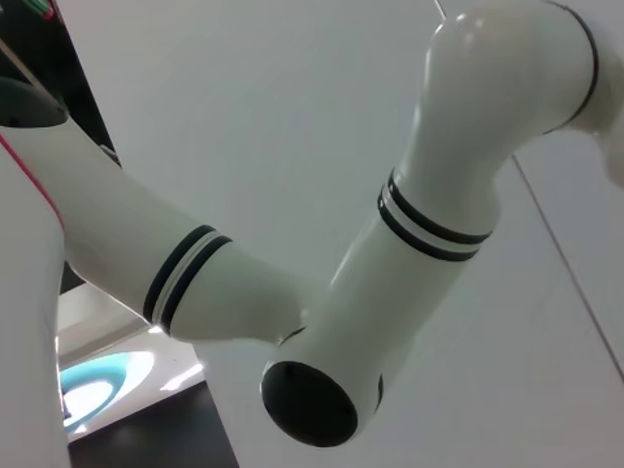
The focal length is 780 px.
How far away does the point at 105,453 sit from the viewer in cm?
353.1

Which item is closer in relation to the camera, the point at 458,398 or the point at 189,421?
the point at 458,398

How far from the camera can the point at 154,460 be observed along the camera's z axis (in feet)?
11.353

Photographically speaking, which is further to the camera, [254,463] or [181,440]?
[181,440]

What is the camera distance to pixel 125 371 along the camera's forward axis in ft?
11.487

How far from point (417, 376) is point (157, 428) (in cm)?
289.2

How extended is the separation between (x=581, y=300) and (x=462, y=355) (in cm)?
12.6

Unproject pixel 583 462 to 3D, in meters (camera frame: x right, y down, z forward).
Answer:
(0.257, 0.217, 0.742)

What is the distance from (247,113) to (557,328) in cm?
39.0

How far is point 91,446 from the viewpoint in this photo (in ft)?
11.656

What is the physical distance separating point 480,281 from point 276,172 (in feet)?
0.795

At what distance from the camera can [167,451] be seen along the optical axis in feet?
11.307

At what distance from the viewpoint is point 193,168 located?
86.3 centimetres

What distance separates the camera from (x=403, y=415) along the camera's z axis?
2.580 feet

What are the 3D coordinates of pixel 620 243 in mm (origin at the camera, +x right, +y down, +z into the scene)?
(294, 9, 751)

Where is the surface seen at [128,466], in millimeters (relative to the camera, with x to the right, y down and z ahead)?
(-815, 1031, 3492)

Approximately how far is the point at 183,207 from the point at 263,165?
3.91 inches

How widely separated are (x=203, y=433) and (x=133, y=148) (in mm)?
2719

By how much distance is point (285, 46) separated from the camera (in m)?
0.850

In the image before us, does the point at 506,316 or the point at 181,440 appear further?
the point at 181,440

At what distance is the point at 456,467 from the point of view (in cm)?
76.9
